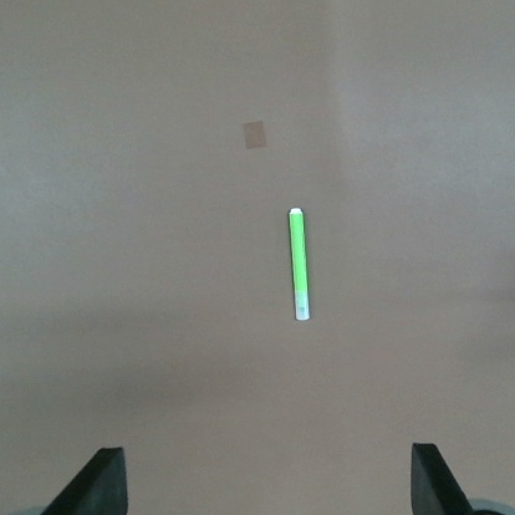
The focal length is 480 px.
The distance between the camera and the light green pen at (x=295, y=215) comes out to 0.565 m.
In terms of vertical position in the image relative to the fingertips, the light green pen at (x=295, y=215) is further up.
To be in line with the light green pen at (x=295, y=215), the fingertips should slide 0.003 m right.
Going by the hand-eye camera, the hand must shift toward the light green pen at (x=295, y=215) up.
